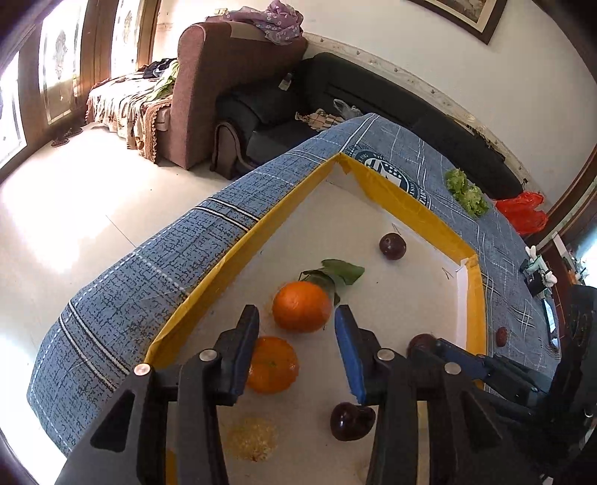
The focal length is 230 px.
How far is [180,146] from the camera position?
3.691 ft

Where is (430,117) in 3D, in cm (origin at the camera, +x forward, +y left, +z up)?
(109.4, -84.4, 84.7)

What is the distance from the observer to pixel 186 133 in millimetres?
1036

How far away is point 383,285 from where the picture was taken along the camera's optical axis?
0.675 ft

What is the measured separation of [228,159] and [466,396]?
1.417 m

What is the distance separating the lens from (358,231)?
0.235 m

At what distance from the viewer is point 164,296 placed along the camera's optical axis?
0.131 metres

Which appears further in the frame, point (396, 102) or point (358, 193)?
point (396, 102)

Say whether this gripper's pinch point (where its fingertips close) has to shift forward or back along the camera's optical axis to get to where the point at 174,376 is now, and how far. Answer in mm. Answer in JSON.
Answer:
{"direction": "back", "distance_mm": 65}

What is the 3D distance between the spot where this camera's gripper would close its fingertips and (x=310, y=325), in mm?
13

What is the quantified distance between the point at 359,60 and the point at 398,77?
30.4 centimetres

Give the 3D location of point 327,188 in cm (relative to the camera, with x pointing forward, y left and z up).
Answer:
(25.3, -3.5, 7.1)

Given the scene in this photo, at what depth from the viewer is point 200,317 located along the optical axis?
0.128 metres

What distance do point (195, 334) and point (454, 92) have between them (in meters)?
1.853

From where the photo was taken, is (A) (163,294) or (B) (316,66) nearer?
(A) (163,294)

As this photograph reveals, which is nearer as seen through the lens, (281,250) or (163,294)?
(163,294)

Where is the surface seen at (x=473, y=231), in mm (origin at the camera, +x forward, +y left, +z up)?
(349, -342, 38)

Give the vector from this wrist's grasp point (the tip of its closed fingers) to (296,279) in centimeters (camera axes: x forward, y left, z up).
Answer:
(4.8, 0.1, 1.3)

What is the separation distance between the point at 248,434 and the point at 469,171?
167.3 cm

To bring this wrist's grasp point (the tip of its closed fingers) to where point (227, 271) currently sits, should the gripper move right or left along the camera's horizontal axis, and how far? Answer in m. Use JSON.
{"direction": "left", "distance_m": 0.042}

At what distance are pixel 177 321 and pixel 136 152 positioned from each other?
177.9 cm

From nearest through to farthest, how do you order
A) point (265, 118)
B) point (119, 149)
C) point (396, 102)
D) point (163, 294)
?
1. point (163, 294)
2. point (265, 118)
3. point (396, 102)
4. point (119, 149)

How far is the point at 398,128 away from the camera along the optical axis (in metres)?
0.521

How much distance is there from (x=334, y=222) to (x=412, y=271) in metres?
0.104

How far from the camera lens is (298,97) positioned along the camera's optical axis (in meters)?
1.242

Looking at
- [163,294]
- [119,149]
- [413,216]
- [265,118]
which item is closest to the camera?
[163,294]

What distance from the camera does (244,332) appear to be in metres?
0.089
